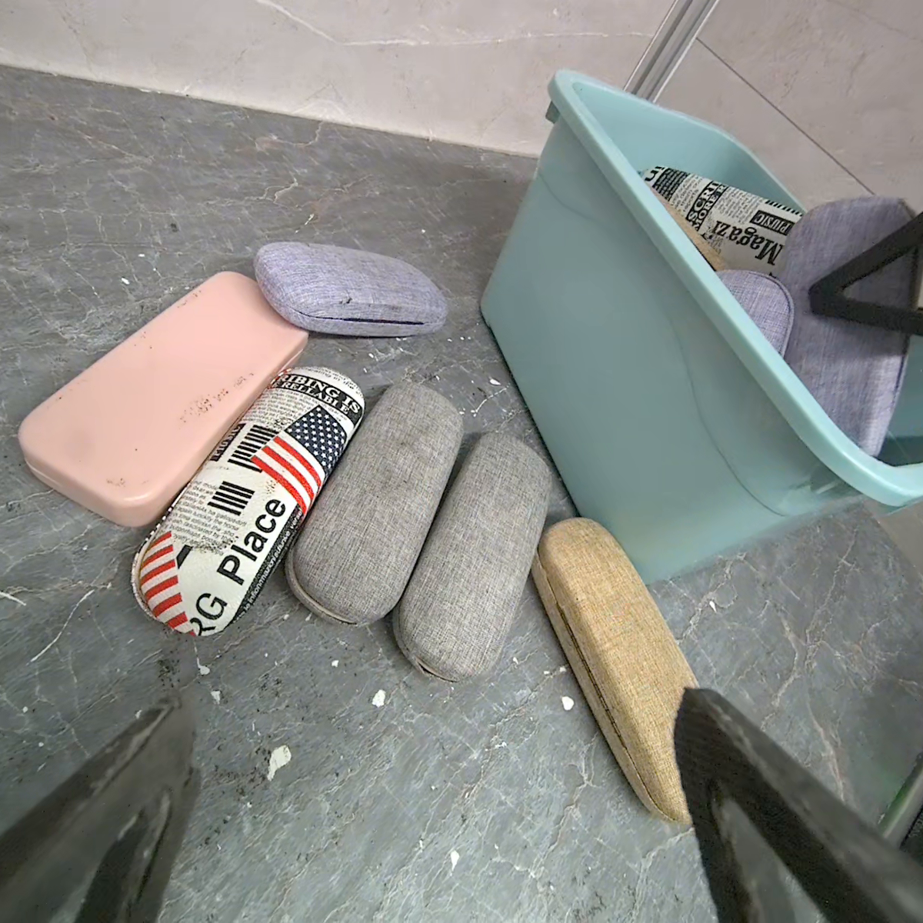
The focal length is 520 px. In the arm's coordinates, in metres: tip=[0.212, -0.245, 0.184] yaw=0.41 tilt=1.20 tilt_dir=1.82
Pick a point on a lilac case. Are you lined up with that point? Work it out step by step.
Lilac case: at (853, 384)
Where the gripper would land, going straight down: (285, 832)
Error right in the picture ≈ 0.222 m
Error up in the picture ≈ 0.165 m
Picture right, in the arm's axes = (cos(yaw), sin(yaw)) = (cos(0.41), sin(0.41)) = (0.917, 0.399)
Picture up, in the arm's axes = (-sin(yaw), cos(yaw)) = (-0.399, 0.917)
Move = error right × picture right + error up × picture up = 0.222 × (0.917, 0.399) + 0.165 × (-0.399, 0.917) = (0.138, 0.240) m
Goal = tip + move = (0.212, -0.245) + (0.138, 0.240) = (0.350, -0.005) m
Distance to move = √(0.138² + 0.240²) = 0.277 m
Lined up (within 0.02 m)? 0.277 ≥ 0.02, so no
